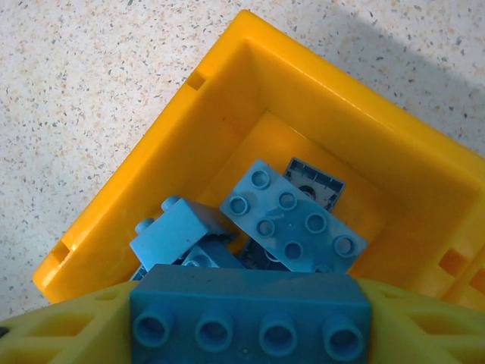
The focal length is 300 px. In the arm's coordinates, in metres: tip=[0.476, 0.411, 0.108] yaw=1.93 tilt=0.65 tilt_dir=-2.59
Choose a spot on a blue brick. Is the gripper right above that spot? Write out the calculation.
Blue brick: at (250, 307)
Going straight down, the gripper lands at: (248, 295)
Gap right in the picture ≈ 0.004 m
Gap up in the picture ≈ 0.000 m
Picture right, in the arm's axes = (cos(yaw), sin(yaw)) = (cos(1.93), sin(1.93)) = (-0.352, 0.936)
Picture up, in the arm's axes = (-sin(yaw), cos(yaw)) = (-0.936, -0.352)
Move = gap right · picture right + gap up · picture up = 0.004 · (-0.352, 0.936) + 0.000 · (-0.936, -0.352) = (-0.001, 0.004) m
Target = tip + move = (0.476, 0.411) + (-0.001, 0.004) = (0.475, 0.415) m
Length of the move = √((-0.001)² + 0.004²) = 0.004 m
Lined up (within 0.02 m)? 0.004 < 0.02, so yes
